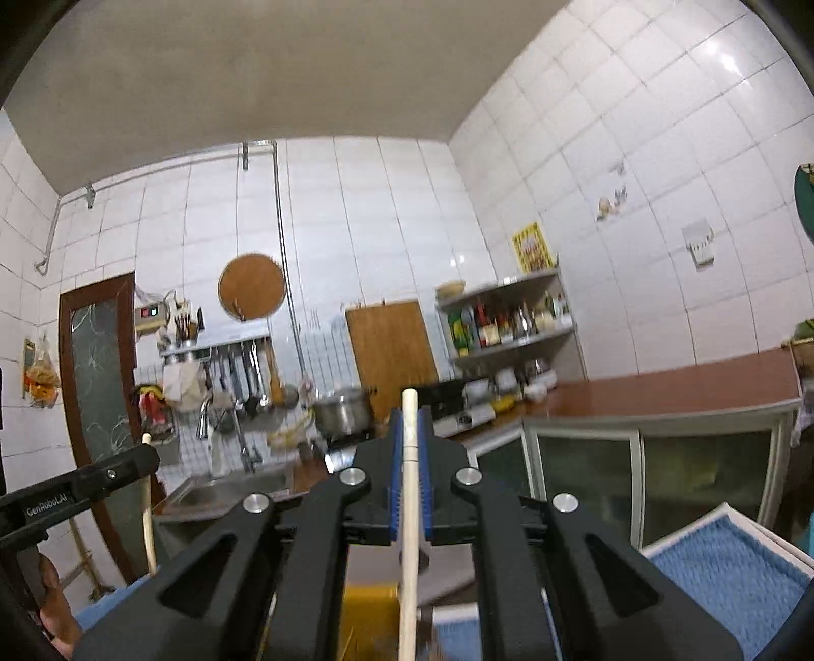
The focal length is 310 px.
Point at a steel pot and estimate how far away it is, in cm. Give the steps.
Position in the image: (343, 412)
Edges: (314, 419), (371, 406)
Apparent size = sqrt((371 - 314)^2 + (419 - 406)^2) = 58 px
Physical size: about 23.2 cm
Distance from the camera = focal length * physical size / apparent size = 310 * 23.2 / 58 = 124.0 cm
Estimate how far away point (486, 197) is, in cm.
198.3
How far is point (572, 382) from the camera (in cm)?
157.7
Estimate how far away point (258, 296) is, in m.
1.447
